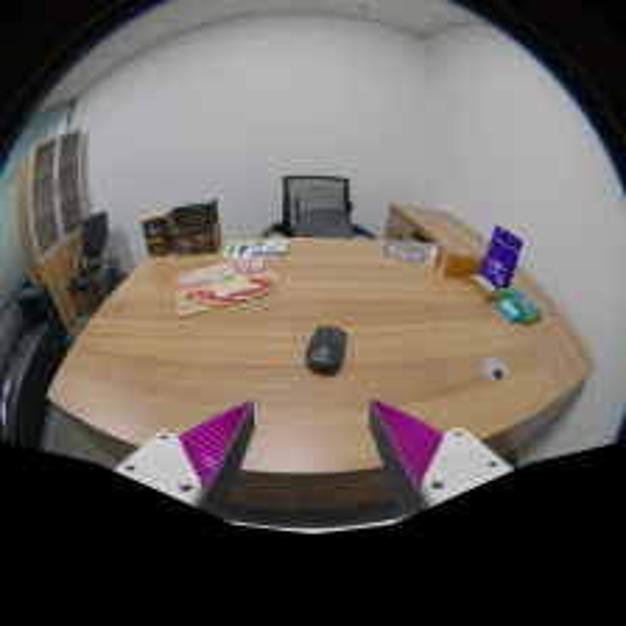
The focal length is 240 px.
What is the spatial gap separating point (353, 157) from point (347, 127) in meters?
0.261

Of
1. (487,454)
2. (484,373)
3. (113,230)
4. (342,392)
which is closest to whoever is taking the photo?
(487,454)

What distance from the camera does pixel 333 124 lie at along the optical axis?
139.5cm

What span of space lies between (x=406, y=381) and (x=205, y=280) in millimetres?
522

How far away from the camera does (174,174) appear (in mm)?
1517

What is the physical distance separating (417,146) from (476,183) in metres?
0.655

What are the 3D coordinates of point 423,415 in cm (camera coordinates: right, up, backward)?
(16.5, -15.4, -31.7)

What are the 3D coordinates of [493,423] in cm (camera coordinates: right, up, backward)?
(29.7, -18.4, -28.6)

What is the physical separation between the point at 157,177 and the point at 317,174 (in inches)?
53.20

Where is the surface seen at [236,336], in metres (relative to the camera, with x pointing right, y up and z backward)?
(-0.143, -0.046, -0.438)

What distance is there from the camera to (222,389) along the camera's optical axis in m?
0.343

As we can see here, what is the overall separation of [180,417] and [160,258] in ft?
2.060

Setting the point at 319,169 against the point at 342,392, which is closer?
the point at 342,392

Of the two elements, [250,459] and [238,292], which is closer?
[250,459]

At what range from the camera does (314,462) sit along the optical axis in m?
0.264

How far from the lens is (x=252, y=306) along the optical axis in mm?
512

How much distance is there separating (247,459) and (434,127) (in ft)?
7.374

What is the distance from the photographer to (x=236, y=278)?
1.962 feet

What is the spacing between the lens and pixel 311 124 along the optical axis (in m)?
1.393

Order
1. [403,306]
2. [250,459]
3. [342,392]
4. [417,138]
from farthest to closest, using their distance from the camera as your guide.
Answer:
1. [417,138]
2. [403,306]
3. [342,392]
4. [250,459]

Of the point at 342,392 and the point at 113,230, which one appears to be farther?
the point at 113,230

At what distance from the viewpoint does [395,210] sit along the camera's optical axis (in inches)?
55.35

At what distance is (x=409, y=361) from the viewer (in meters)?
0.403
